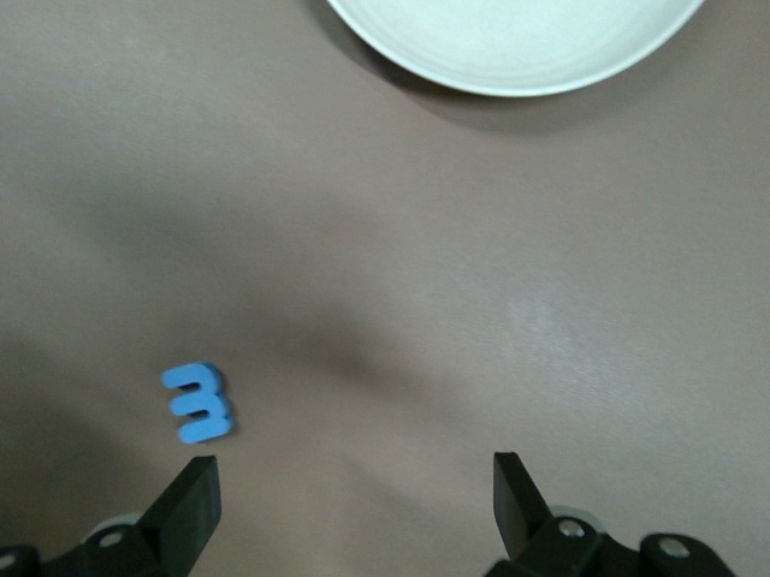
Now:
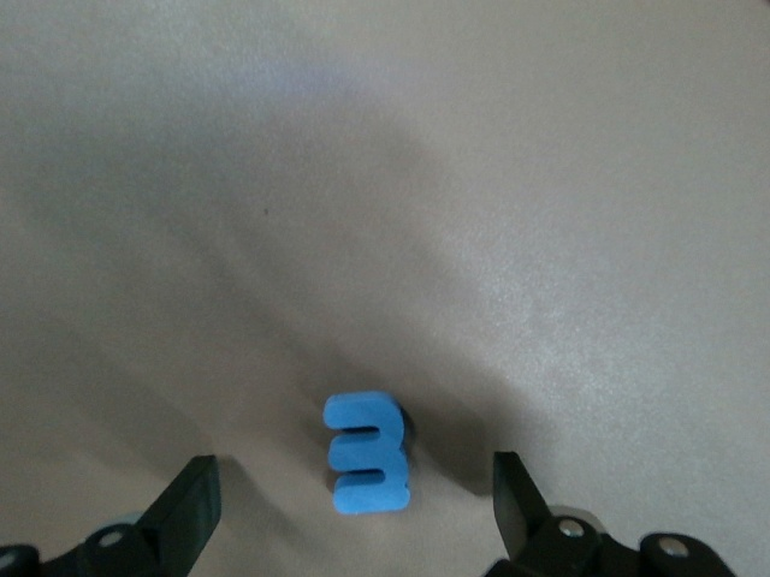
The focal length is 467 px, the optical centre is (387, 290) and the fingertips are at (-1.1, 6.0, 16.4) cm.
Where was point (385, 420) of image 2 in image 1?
[204, 378]
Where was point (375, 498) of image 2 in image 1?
[206, 429]
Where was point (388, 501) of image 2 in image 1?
[214, 430]
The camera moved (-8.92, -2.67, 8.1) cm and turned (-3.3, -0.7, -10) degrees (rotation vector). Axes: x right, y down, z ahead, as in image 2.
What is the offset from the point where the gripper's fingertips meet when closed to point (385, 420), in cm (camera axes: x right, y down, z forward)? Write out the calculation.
Match in image 1: (204, 378)
Lens distortion: small
Without the rotation = (204, 378) rotated by (3.3, 0.7, 10) degrees = (202, 318)
Parallax in x = 202 - 385 = -183 px
Pixels from centre = 202 - 387 = -185 px
Depth = (focal length * move right - pixels from centre * move ahead) / parallax = (467 * (-8.92) - (-185) * 8.1) / (-183) = (-4165.64 - (-1498.5)) / (-183) = -2667.14 / (-183) = 14.6 cm
Right of the camera = (x - centre x) * depth / focal length = (385 - 387) * 14.6 / 467 = -0.1 cm
Down from the camera = (y - centre y) * depth / focal length = (420 - 290) * 14.6 / 467 = 4.1 cm
Offset = (right, down, depth) - fingertips = (-0.1, 4.1, 14.6) - (-1.1, 6.0, 16.4) = (1.0, -1.9, -1.8) cm
Would the fingertips close on that exact spot? no
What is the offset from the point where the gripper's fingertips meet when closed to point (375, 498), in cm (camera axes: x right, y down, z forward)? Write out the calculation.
Match in image 1: (206, 429)
Lens distortion: small
Without the rotation = (206, 429) rotated by (3.3, 0.7, 10) degrees = (196, 368)
Parallax in x = 196 - 375 = -179 px
Pixels from centre = 196 - 387 = -191 px
Depth = (focal length * move right - pixels from centre * move ahead) / parallax = (467 * (-8.92) - (-191) * 8.1) / (-179) = (-4165.64 - (-1547.1)) / (-179) = -2618.54 / (-179) = 14.6 cm
Right of the camera = (x - centre x) * depth / focal length = (375 - 387) * 14.6 / 467 = -0.4 cm
Down from the camera = (y - centre y) * depth / focal length = (498 - 290) * 14.6 / 467 = 6.5 cm
Offset = (right, down, depth) - fingertips = (-0.4, 6.5, 14.6) - (-1.1, 6.0, 16.4) = (0.7, 0.5, -1.8) cm
Would the fingertips close on that exact spot? yes
